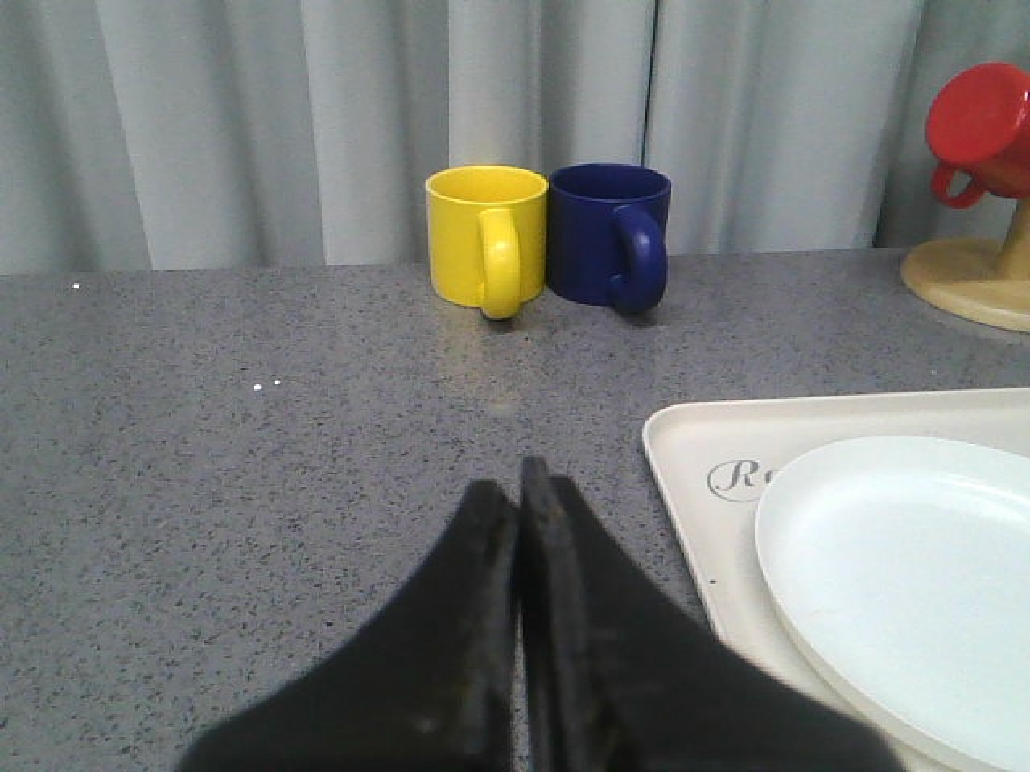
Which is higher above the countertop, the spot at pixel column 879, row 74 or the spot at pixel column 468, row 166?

the spot at pixel column 879, row 74

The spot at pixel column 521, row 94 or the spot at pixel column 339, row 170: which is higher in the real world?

the spot at pixel column 521, row 94

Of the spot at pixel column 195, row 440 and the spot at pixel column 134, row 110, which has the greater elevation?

the spot at pixel column 134, row 110

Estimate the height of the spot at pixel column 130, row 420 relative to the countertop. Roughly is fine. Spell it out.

zero inches

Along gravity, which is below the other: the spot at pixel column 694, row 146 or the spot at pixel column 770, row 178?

the spot at pixel column 770, row 178

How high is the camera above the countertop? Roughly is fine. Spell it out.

ten inches

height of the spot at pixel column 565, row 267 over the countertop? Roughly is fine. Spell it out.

one inch

